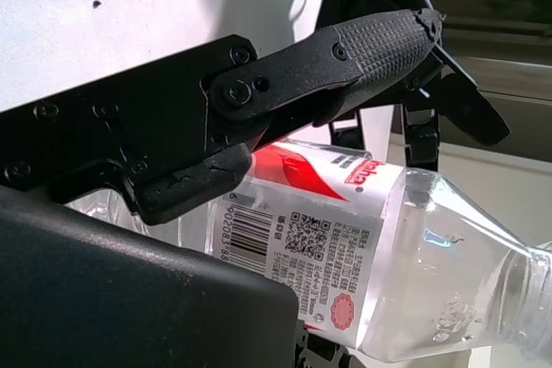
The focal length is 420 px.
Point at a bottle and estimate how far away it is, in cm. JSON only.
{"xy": [400, 271], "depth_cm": 9.7}
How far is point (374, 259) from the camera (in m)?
0.097
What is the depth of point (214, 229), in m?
0.114
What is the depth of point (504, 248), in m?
0.100
